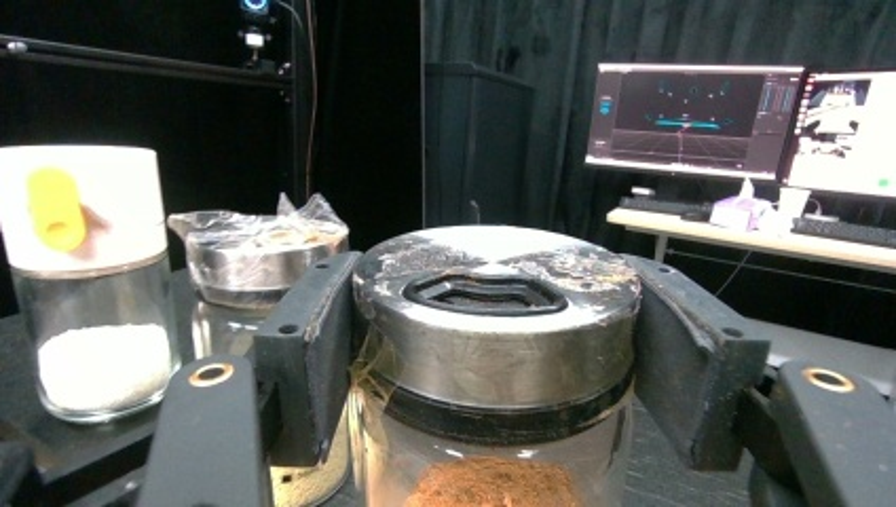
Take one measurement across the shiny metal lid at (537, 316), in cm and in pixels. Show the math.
True span ~ 4.4 cm
Edge pixels: (366, 316), (632, 316)
Span in the image = 632 - 366 = 266 px
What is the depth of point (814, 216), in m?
1.409
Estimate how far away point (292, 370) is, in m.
0.068
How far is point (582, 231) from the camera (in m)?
2.006
